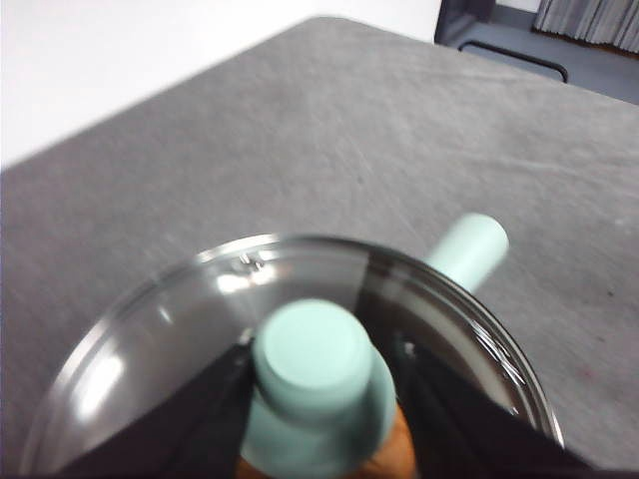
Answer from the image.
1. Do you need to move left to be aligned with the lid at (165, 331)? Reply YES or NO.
YES
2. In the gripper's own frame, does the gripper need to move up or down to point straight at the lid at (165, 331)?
down
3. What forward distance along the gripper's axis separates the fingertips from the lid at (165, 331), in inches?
~1.9 inches
